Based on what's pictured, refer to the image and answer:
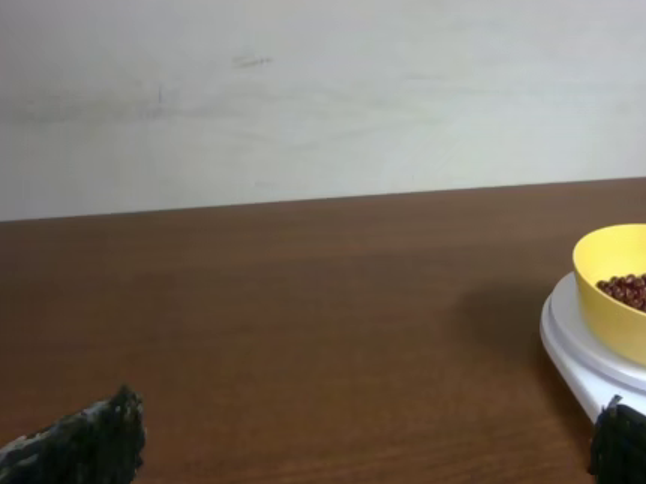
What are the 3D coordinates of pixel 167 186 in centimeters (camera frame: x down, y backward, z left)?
(-6.7, -61.8, 18.7)

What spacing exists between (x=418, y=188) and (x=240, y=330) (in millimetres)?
326

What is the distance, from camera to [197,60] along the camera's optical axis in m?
0.55

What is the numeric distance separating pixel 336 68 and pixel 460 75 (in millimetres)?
146

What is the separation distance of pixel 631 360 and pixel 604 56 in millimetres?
432

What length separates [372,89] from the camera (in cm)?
56.9

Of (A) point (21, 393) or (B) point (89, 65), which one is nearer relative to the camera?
(A) point (21, 393)

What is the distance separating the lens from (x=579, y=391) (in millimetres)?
289

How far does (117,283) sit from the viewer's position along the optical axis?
482 millimetres

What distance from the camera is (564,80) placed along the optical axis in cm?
56.6

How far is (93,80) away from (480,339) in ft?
1.60

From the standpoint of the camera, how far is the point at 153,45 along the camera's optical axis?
54.6 centimetres

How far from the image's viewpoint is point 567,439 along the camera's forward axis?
277 mm

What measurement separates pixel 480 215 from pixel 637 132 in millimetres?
256

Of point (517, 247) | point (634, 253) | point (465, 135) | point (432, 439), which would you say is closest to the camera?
point (432, 439)

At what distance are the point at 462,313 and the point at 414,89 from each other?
0.30 meters

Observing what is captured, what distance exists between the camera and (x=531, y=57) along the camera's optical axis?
55.4 cm

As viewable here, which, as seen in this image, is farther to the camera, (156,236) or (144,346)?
(156,236)

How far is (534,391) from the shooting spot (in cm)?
31.3

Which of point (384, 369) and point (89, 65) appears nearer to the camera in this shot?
point (384, 369)

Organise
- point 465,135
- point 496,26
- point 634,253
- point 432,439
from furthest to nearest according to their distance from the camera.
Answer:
point 465,135
point 496,26
point 634,253
point 432,439

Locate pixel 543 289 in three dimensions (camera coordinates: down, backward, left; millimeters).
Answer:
(43, -415, -197)

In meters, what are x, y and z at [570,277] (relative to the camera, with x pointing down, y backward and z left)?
(0.028, -0.359, -0.192)
